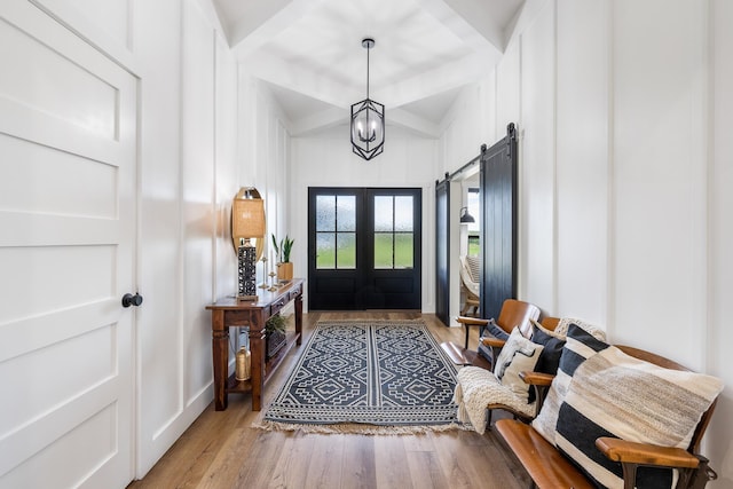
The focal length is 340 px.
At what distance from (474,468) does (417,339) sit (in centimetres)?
230

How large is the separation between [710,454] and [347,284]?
187 inches

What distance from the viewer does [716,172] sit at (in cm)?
116

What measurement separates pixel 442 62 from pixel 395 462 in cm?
376

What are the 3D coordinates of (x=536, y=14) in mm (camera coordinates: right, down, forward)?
(1161, -1571, 2332)

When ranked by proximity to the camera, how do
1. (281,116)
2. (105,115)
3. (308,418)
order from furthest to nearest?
(281,116) > (308,418) > (105,115)

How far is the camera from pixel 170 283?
6.84 ft

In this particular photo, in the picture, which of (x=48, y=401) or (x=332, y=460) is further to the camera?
(x=332, y=460)

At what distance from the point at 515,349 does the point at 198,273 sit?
7.07 feet

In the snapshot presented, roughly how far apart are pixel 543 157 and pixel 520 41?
101 centimetres

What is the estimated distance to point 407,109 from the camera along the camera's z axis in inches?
198

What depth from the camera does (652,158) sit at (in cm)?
140

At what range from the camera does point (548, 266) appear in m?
2.23

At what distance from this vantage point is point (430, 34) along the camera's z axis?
325 cm

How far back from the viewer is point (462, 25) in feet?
8.90

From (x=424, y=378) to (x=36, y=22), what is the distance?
3.18 m

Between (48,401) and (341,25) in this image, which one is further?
(341,25)

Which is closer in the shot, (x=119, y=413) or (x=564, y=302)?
(x=119, y=413)

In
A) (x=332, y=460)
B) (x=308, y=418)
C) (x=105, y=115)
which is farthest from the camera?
(x=308, y=418)

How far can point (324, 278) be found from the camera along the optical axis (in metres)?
5.67

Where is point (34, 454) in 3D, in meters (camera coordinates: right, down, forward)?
(-1.20, 0.76, 1.24)

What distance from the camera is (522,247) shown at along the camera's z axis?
8.44 feet

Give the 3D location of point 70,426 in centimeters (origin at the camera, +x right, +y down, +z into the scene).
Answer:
(-120, 74, 138)
